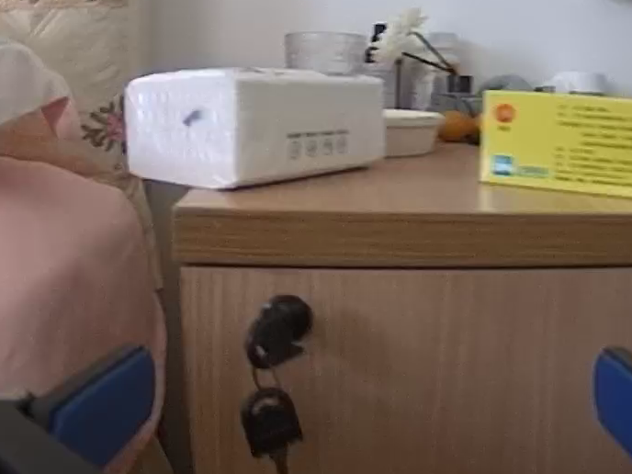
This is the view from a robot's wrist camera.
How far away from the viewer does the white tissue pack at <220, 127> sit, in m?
0.318 meters.
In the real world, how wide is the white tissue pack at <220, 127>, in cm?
I'd estimate 5.5 centimeters.
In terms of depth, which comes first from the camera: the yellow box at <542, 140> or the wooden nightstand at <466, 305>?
I'd say the wooden nightstand.
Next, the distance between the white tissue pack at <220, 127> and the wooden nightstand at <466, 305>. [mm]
About 142 millimeters.
